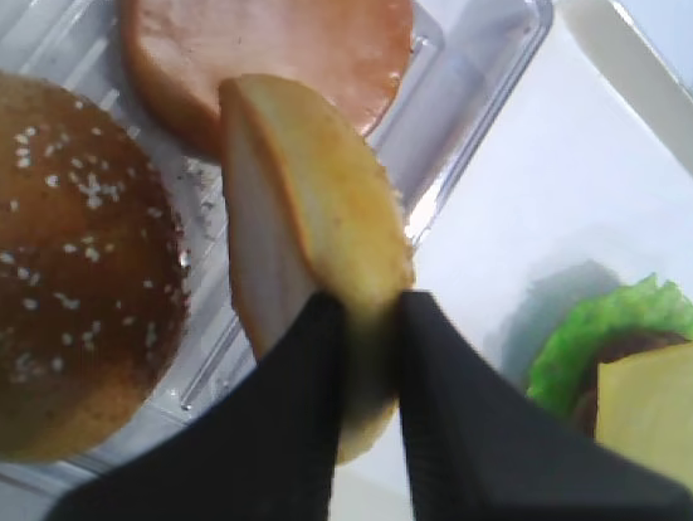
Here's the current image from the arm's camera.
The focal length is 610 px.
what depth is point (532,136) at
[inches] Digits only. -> 10.5
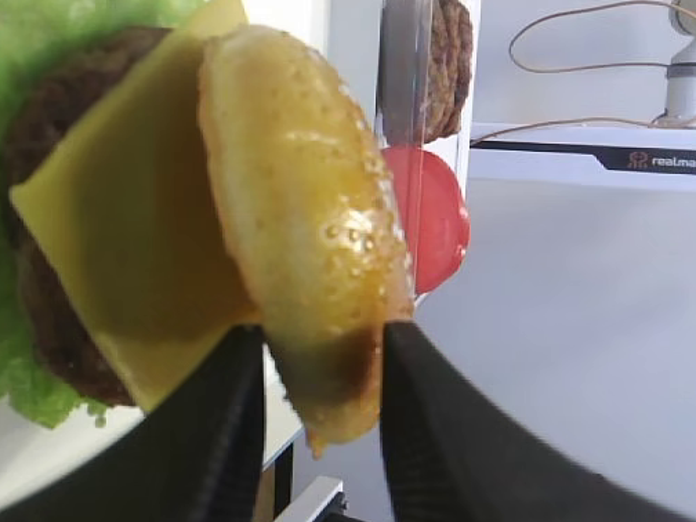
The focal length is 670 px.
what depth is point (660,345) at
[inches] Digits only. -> 68.7
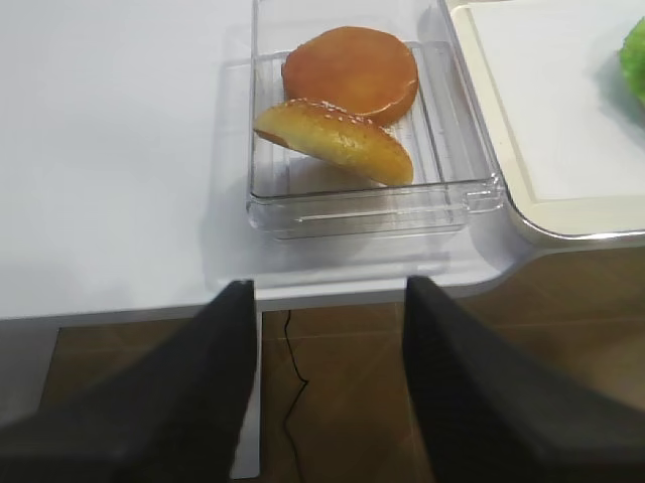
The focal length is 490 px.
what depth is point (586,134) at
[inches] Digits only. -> 13.2
